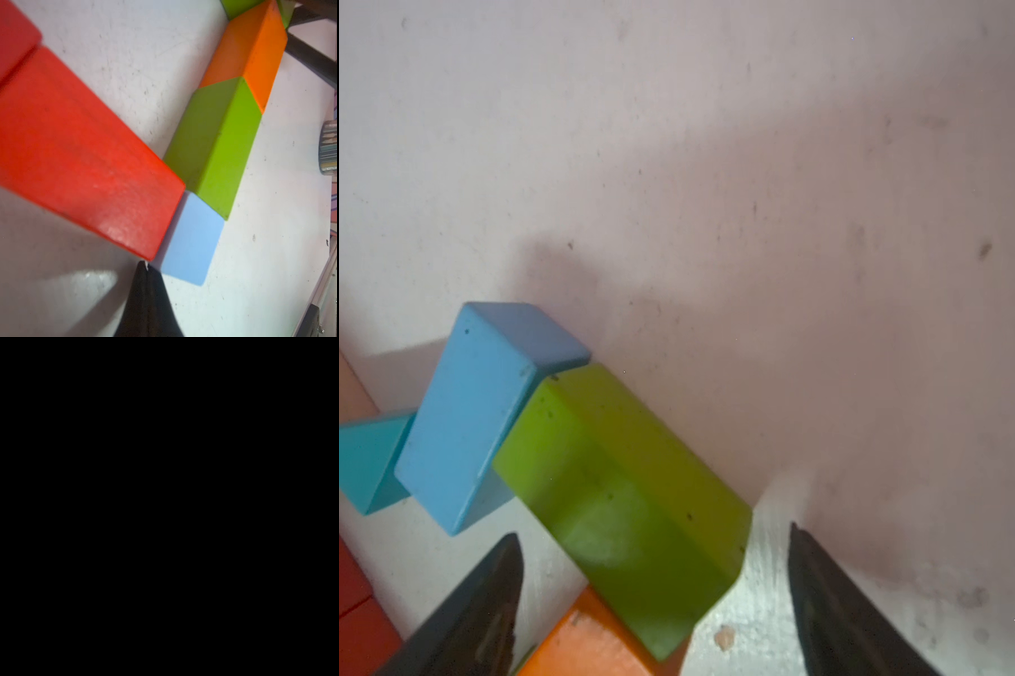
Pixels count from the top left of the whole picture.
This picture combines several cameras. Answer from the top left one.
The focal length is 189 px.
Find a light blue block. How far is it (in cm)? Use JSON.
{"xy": [191, 242], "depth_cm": 7.7}
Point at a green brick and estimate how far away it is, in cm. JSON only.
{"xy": [215, 146], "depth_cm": 8.4}
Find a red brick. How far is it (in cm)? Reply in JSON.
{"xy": [64, 163], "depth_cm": 4.8}
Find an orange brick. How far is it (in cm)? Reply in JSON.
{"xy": [251, 52], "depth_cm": 9.8}
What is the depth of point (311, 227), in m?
0.29
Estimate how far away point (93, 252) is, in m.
0.08
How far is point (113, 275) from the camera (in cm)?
8.7
